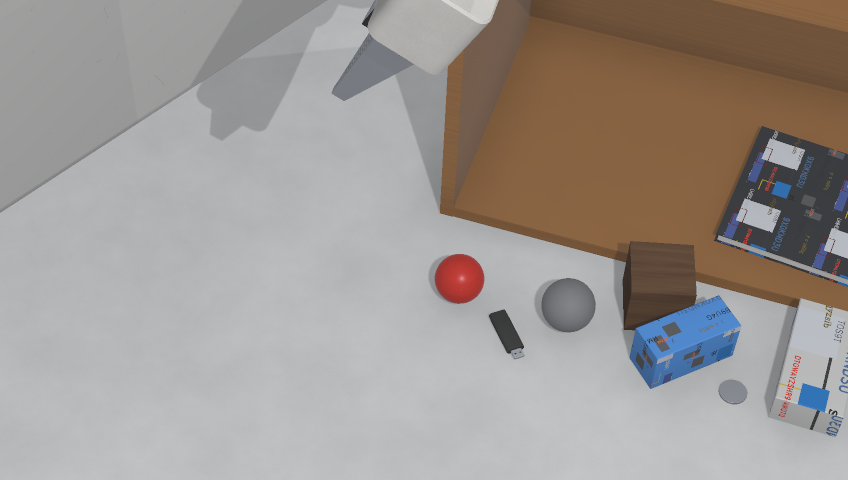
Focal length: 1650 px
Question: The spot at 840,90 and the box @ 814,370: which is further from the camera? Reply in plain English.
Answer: The spot at 840,90 is more distant.

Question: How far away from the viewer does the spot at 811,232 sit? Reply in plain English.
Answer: Estimated at 1.24 meters.

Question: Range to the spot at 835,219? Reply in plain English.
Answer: It's 1.25 meters away.

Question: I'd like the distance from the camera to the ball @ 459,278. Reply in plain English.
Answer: 1.19 meters.

